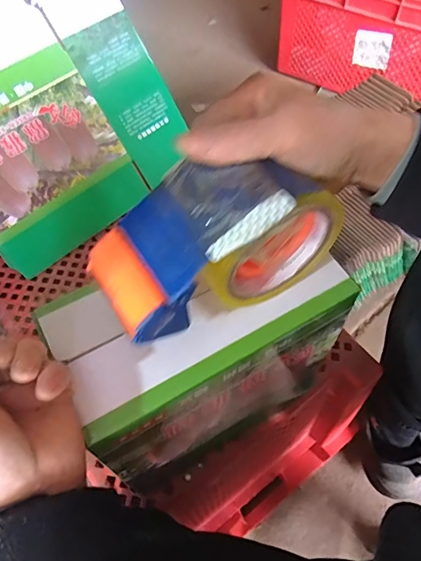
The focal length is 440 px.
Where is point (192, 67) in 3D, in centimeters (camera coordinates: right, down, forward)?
(-6.0, -72.3, 150.1)

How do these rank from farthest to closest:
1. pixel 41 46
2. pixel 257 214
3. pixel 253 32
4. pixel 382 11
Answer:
pixel 253 32
pixel 382 11
pixel 41 46
pixel 257 214

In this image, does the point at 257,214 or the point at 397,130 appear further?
the point at 397,130

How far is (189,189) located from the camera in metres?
0.278

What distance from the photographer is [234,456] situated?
0.526m

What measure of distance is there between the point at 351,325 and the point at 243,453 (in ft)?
1.611

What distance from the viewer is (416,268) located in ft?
1.540

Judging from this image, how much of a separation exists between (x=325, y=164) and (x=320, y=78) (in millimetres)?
1224

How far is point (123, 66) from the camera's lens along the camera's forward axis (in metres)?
0.673

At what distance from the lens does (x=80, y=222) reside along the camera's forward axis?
72.2 centimetres

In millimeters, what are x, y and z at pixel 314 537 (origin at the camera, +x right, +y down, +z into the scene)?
(173, 426, 735)

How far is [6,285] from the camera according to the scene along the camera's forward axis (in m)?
0.649

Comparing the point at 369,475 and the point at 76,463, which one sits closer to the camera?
the point at 76,463

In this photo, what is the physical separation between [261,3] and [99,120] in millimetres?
1228

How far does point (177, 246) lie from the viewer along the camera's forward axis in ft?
0.886

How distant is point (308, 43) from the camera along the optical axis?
4.175ft

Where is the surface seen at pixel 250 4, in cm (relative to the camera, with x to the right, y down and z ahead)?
(14.0, -97.2, 155.9)

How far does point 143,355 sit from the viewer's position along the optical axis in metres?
0.323

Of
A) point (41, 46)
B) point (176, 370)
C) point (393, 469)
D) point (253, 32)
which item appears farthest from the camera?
point (253, 32)

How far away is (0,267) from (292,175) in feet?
1.771

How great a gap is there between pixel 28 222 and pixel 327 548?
70.4 centimetres

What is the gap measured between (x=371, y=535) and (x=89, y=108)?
2.700 ft

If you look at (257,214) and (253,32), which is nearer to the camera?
(257,214)
